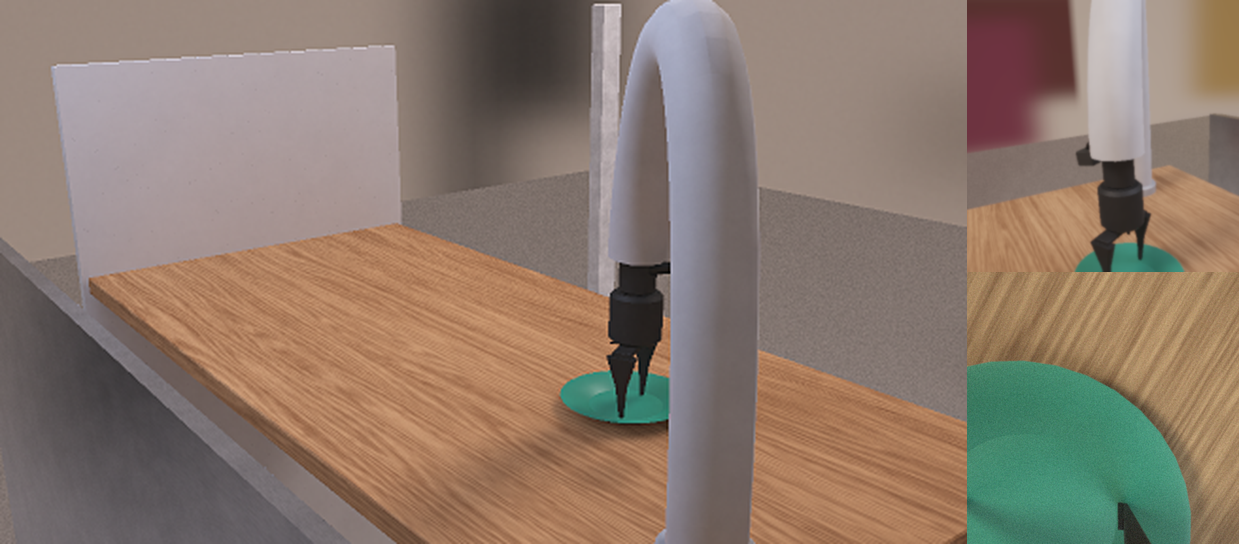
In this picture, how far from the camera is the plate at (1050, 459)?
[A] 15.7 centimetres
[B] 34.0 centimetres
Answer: A
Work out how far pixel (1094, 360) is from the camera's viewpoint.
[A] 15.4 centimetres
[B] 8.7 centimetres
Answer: A
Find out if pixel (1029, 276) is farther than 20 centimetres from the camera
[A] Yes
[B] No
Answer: B
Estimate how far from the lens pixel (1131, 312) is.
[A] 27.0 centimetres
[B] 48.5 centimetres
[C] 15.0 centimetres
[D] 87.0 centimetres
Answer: C
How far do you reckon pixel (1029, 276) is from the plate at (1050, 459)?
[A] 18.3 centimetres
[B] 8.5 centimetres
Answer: B
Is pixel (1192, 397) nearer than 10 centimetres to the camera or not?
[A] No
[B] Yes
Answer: A
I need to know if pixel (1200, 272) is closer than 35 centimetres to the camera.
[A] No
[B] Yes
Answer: B
